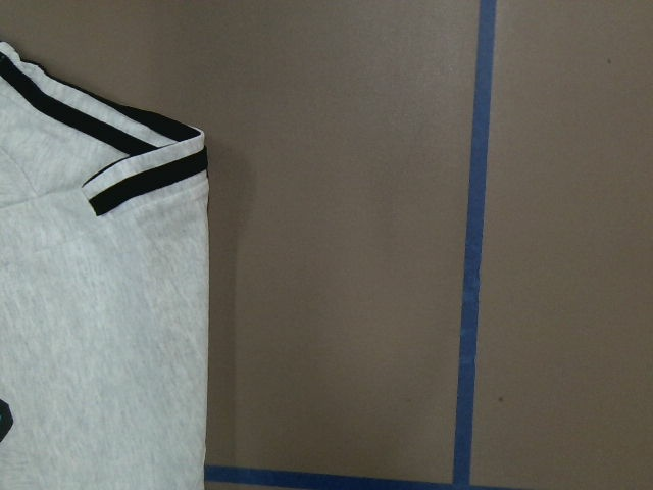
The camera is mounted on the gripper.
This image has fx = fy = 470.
[INFO] distance the surface at (289, 37) to the surface at (141, 317): 19 cm
[INFO] the surface at (141, 317) z-depth: 28 cm
[INFO] the surface at (289, 37) observed depth: 30 cm
[INFO] lens-to-surface at (404, 115) distance: 29 cm
[INFO] the surface at (287, 239) z distance from camera: 29 cm
[INFO] the surface at (573, 382) observed depth: 28 cm
[INFO] sensor-to-surface at (431, 413) distance: 28 cm
